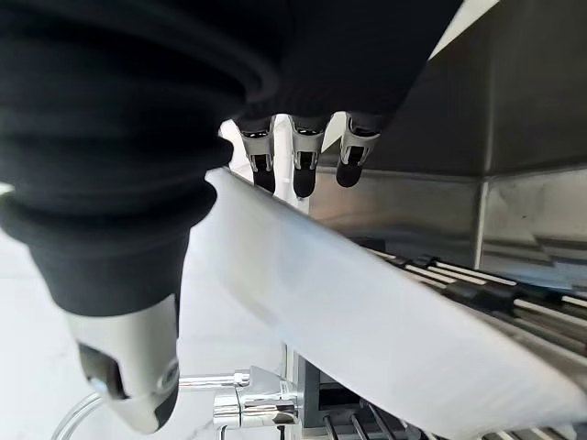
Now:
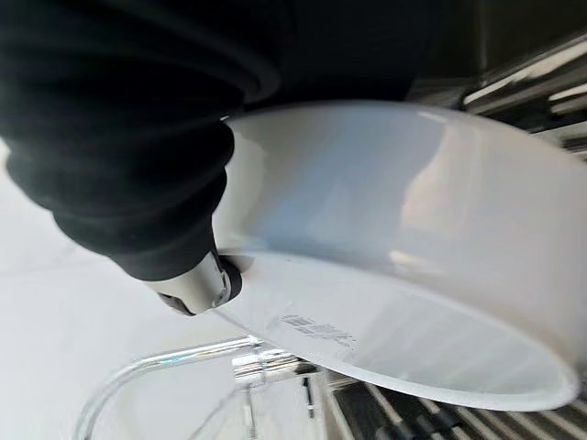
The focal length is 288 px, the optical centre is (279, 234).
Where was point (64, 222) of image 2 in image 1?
on the gripper
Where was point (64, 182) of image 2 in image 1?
on the gripper
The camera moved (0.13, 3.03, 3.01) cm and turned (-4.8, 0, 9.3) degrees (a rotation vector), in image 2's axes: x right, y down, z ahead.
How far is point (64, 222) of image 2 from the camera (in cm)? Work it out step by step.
Match in image 1: it moves with the camera, so can't triangulate
Depth: about 6.1 cm
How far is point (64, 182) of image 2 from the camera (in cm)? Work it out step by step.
Match in image 1: it moves with the camera, so can't triangulate
Depth: about 5.2 cm
